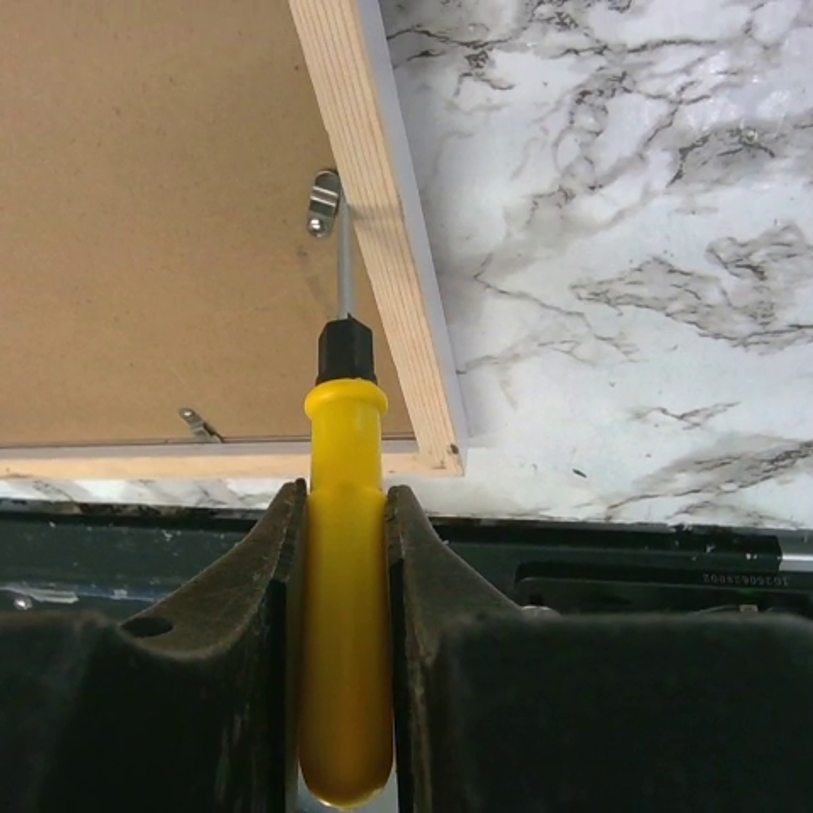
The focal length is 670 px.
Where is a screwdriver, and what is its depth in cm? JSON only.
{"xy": [344, 576], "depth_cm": 11.9}
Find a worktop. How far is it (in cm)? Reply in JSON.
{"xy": [683, 254], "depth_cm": 20.1}
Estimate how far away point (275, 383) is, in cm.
24.8
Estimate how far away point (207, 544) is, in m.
0.355
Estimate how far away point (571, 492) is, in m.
0.276
